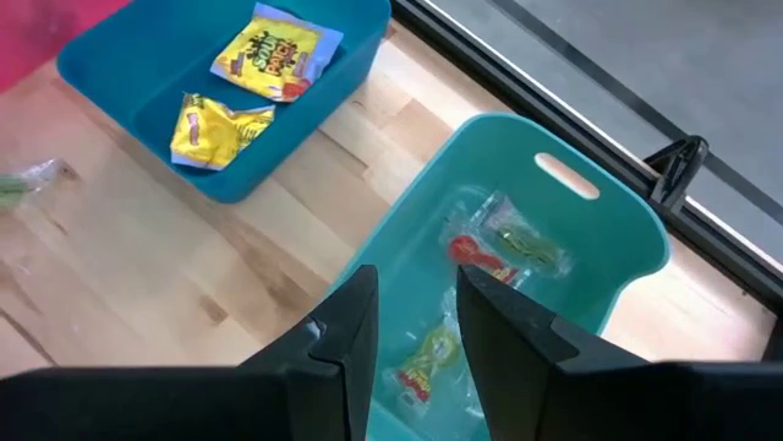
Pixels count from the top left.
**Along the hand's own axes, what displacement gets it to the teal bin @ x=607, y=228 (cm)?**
13.1 centimeters to the right; 4.1 centimeters down; 14.5 centimeters forward

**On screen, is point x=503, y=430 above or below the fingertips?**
below

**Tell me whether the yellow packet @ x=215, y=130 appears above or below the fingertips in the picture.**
above

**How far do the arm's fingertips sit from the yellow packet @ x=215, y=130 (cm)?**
roughly 23.1 centimeters

